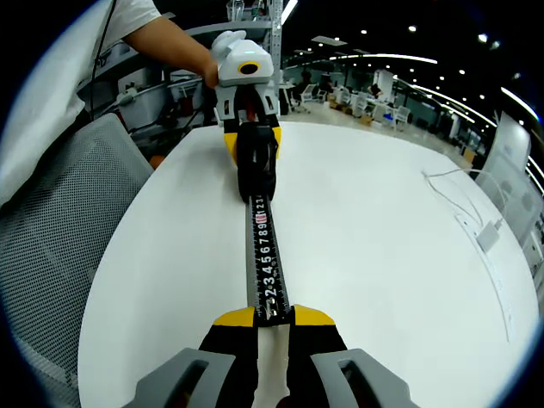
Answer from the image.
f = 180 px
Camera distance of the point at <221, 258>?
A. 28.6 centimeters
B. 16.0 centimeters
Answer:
B. 16.0 centimeters
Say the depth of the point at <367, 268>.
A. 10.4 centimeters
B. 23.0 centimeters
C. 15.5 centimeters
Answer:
C. 15.5 centimeters
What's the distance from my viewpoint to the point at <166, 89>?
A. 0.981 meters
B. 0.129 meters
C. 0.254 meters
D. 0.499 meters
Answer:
A. 0.981 meters
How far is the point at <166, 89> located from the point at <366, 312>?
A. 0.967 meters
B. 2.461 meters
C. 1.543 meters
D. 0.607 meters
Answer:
C. 1.543 meters
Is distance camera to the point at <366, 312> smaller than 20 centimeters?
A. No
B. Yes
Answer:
B. Yes
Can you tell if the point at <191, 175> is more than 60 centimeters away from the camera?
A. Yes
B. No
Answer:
B. No
